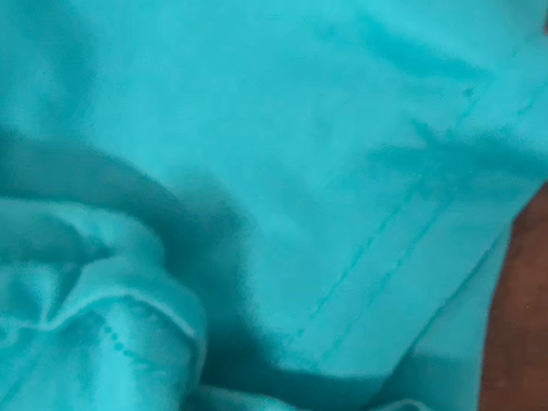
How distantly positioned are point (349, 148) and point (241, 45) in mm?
28

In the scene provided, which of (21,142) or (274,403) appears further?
(21,142)

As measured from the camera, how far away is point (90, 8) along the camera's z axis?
0.363 feet

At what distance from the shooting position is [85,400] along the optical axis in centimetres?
10.0

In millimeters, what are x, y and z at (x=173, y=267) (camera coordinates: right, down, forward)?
(-18, 11, 104)

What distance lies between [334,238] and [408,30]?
36 mm

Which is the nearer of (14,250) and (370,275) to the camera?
(370,275)

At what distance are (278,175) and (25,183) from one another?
5.2cm

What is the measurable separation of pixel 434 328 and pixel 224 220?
0.044 metres

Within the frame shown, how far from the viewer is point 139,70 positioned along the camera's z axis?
0.108 m

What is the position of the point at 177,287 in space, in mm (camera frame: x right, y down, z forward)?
(-16, 14, 97)

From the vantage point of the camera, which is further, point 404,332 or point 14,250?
point 14,250

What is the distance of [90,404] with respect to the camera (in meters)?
0.098

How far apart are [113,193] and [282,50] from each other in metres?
0.042

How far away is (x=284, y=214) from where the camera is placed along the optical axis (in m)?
0.097

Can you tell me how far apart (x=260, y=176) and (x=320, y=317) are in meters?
0.027

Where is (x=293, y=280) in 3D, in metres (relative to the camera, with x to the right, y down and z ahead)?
(0.004, 0.013, 0.095)

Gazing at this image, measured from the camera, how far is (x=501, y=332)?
9.2 cm

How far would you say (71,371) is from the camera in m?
0.102

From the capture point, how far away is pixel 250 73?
3.89 inches

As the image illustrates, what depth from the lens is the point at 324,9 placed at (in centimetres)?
9.1
